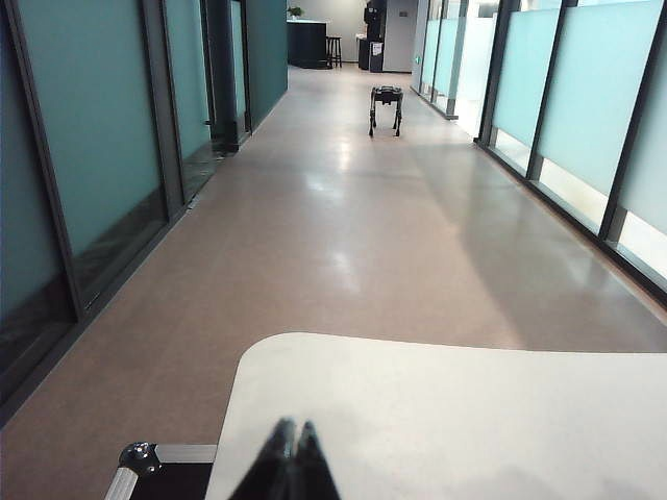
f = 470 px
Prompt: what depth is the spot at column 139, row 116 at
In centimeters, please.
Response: 230.8

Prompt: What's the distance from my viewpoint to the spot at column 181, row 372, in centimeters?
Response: 156.7

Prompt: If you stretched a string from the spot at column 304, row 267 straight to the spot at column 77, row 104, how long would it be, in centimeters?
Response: 114.3

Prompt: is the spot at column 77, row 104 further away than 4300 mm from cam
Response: no

